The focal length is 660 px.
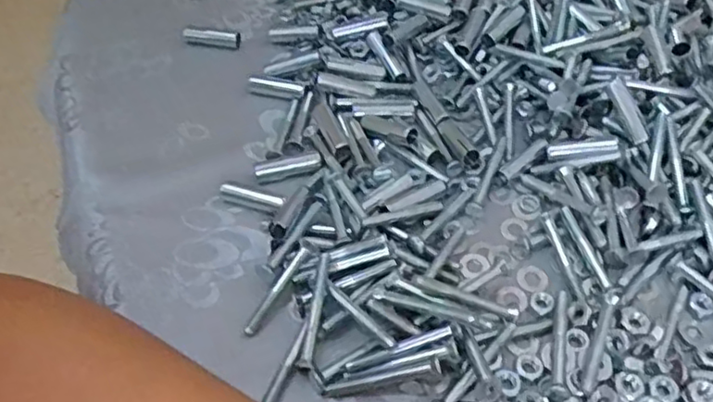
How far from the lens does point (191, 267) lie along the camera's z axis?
0.35m

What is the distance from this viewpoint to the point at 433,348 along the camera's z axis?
307 millimetres

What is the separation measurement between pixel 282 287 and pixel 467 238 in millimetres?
105

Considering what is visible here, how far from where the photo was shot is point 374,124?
0.42 meters

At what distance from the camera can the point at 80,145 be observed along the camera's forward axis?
0.42 meters

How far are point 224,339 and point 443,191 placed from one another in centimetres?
14.8

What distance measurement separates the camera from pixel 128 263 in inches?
14.00

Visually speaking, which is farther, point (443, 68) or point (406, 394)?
point (443, 68)

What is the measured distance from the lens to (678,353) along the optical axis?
318 mm

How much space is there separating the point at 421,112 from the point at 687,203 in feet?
0.54

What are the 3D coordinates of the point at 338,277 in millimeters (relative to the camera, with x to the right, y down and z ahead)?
(-9, 39, 338)

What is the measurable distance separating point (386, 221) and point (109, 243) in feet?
0.50

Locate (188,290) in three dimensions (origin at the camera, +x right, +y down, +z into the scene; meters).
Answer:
(-0.087, 0.046, 0.343)

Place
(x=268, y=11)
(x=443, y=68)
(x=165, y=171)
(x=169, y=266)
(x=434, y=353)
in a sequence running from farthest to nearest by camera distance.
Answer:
(x=268, y=11), (x=443, y=68), (x=165, y=171), (x=169, y=266), (x=434, y=353)

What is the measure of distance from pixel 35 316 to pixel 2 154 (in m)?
1.22

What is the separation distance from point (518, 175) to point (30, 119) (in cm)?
132.4

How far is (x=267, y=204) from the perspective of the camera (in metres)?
0.38

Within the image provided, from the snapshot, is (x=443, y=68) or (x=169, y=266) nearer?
(x=169, y=266)

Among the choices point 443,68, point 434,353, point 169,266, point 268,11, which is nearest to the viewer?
point 434,353

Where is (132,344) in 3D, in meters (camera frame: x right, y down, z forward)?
(-0.093, 0.059, 0.275)

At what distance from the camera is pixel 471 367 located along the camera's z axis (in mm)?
310

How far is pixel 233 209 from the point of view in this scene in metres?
0.38

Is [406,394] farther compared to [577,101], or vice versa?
[577,101]
